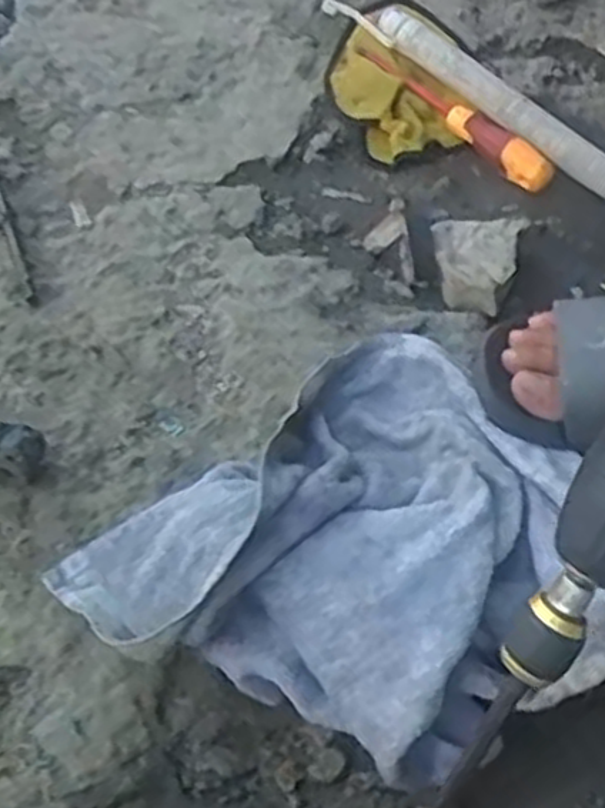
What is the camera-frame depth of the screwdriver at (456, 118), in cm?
86.8
